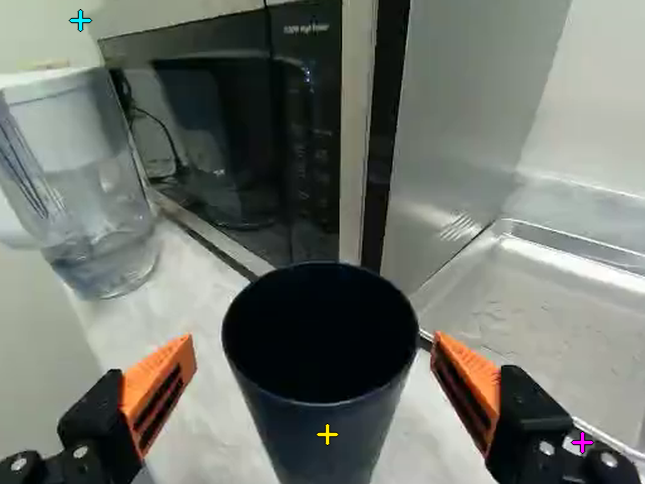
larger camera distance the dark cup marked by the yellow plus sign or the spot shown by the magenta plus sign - the spot shown by the magenta plus sign
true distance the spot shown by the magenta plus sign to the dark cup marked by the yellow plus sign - 25.2 centimeters
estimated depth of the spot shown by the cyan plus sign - 56.5 centimeters
